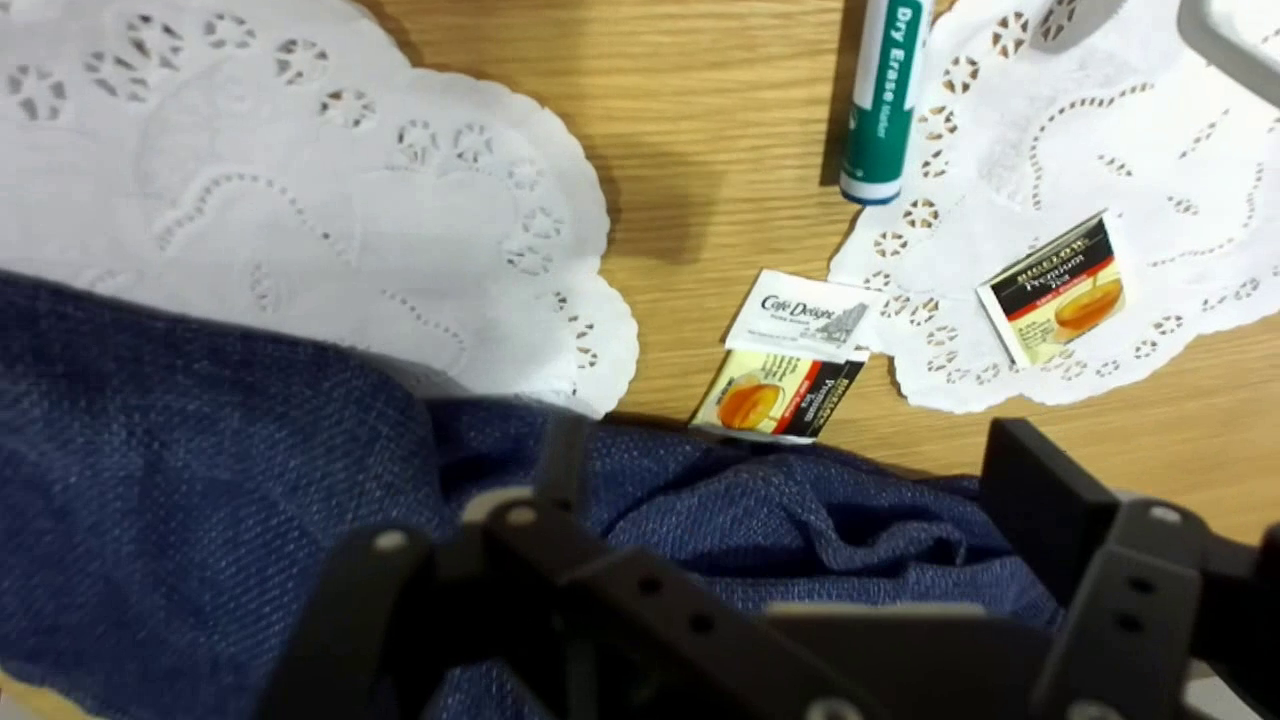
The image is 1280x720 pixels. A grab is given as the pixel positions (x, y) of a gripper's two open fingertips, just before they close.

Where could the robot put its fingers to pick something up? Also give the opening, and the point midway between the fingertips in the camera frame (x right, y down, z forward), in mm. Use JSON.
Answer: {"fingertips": [[782, 541], [853, 496]], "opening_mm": 35, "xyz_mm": [70, 64, 297]}

